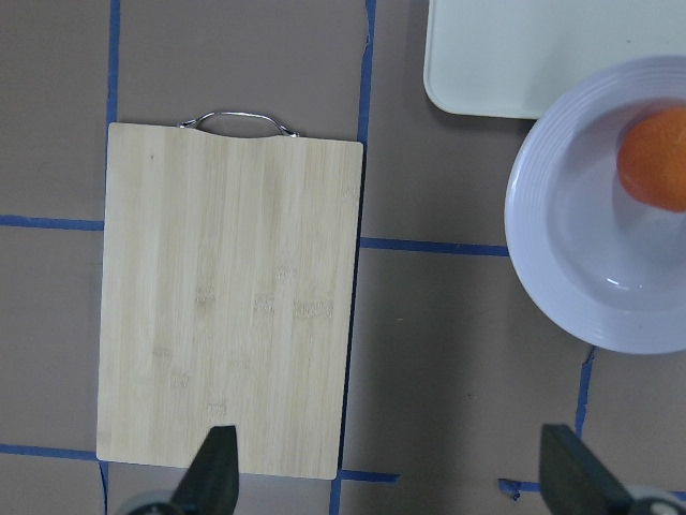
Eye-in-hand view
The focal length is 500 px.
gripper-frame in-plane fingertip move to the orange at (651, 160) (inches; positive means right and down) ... (8.9, -4.3)
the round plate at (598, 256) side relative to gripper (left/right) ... right
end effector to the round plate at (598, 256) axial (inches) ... 12.0
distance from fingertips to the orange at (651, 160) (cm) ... 34.7
